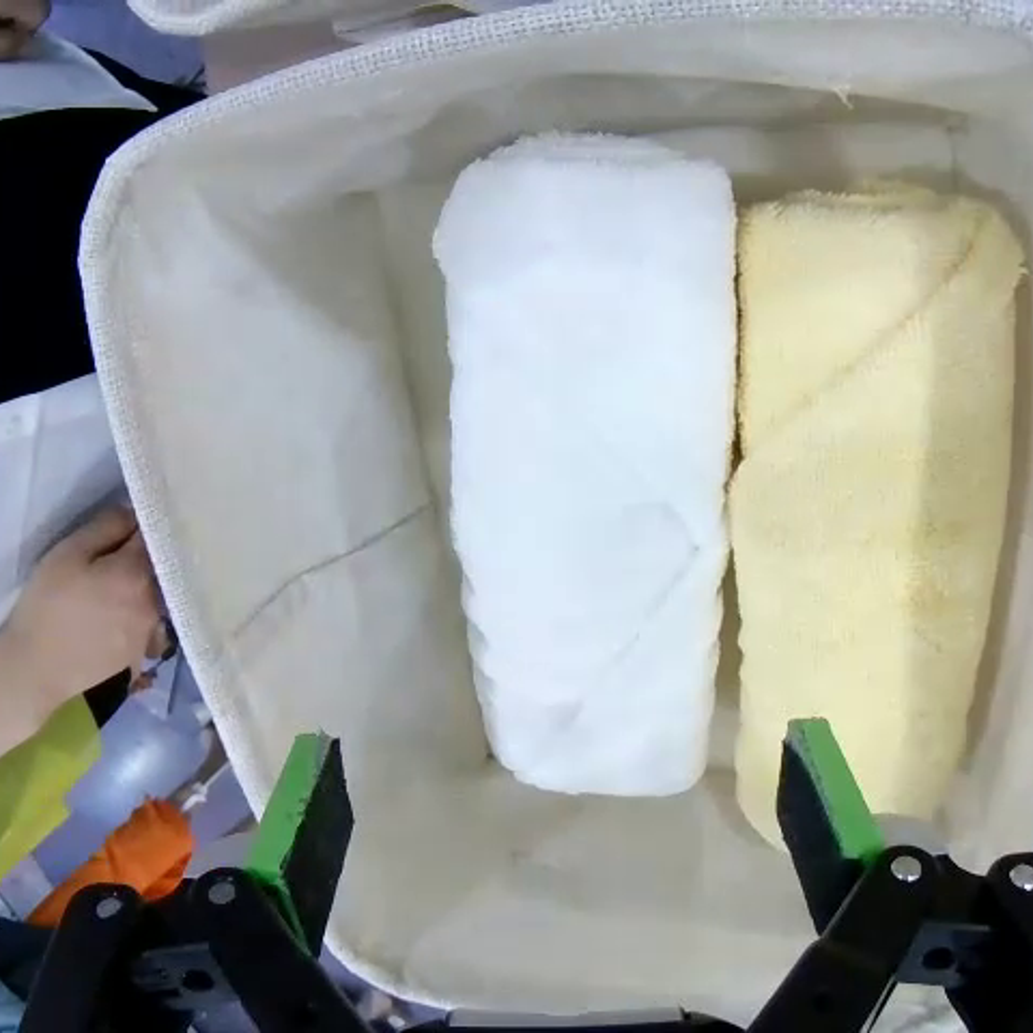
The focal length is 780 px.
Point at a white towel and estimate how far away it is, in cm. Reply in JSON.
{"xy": [590, 455], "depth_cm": 20.6}
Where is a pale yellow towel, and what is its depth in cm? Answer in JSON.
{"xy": [870, 498], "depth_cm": 19.2}
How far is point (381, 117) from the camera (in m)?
0.151
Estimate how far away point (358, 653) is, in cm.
25.9
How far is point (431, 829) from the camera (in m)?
0.298
